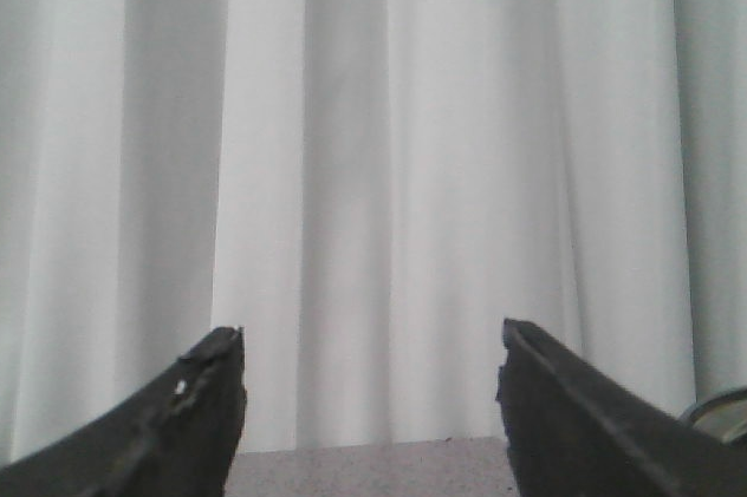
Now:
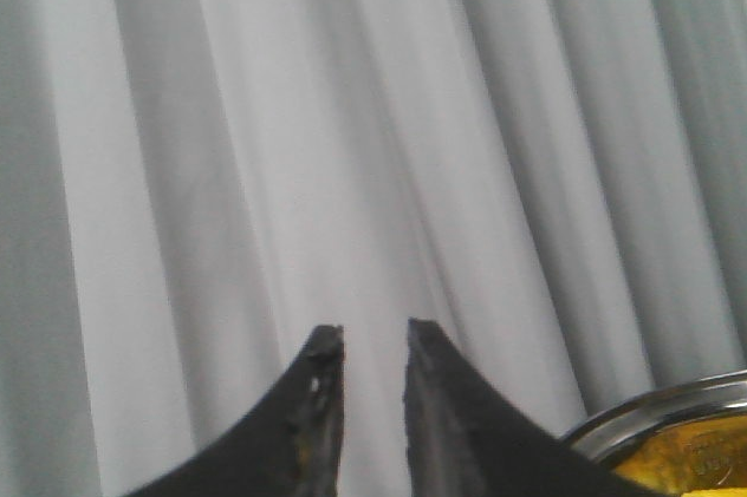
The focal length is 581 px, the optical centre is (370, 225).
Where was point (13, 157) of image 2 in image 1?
[186, 11]
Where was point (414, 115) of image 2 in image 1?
[586, 42]
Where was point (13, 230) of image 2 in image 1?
[174, 81]
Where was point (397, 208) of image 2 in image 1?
[544, 138]
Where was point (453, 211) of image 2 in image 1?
[603, 155]
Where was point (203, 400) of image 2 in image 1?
[313, 282]
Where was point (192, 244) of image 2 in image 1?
[331, 132]
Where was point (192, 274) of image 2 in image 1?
[325, 160]
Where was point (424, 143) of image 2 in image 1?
[590, 75]
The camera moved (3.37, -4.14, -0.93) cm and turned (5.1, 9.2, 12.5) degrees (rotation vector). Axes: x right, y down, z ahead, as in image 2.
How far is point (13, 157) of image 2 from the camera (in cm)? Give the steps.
Match in image 1: (186, 11)
Lens distortion: small
With the camera's turn undone = (186, 11) rotated by (-5.1, -9.2, -12.5) degrees = (44, 111)
Parallax in y = 111 - 157 = -46 px
Pixels from centre = 111 - 225 = -114 px
Depth = (focal length * move down - pixels from centre * move ahead) / parallax = (581 * (-4.14) - (-114) * (-0.93)) / (-46) = (-2405.34 - 106.02) / (-46) = -2511.36 / (-46) = 54.6 cm
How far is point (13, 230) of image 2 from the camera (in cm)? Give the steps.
Match in image 1: (174, 81)
Lens distortion: small
With the camera's turn undone = (174, 81) rotated by (-5.1, -9.2, -12.5) degrees = (44, 185)
Parallax in y = 185 - 230 = -45 px
Pixels from centre = 185 - 225 = -40 px
Depth = (focal length * move down - pixels from centre * move ahead) / parallax = (581 * (-4.14) - (-40) * (-0.93)) / (-45) = (-2405.34 - 37.2) / (-45) = -2442.54 / (-45) = 54.3 cm
